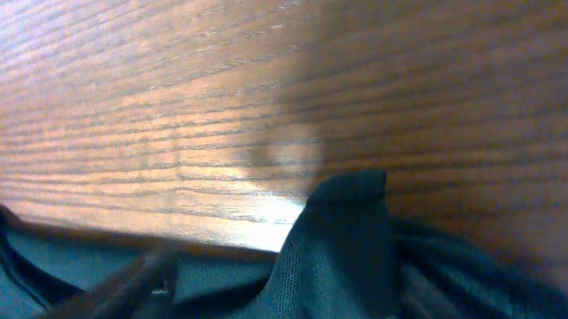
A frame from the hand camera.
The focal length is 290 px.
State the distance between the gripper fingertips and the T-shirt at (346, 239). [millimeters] 23 mm
